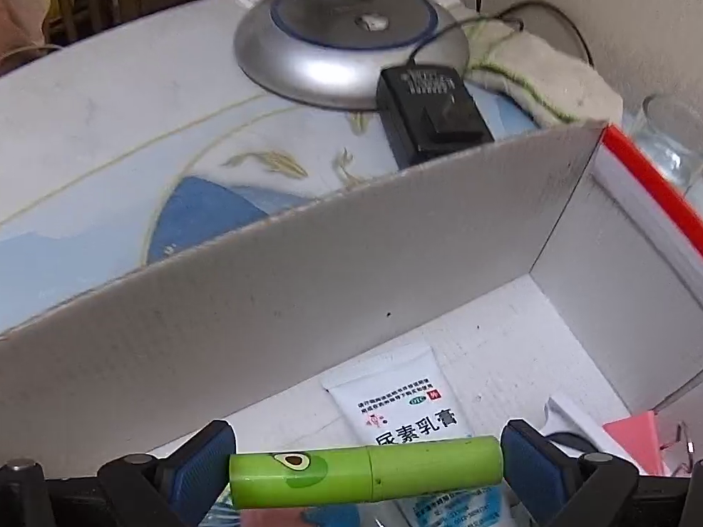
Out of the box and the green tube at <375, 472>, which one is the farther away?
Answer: box
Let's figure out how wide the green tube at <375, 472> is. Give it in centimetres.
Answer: 1.5
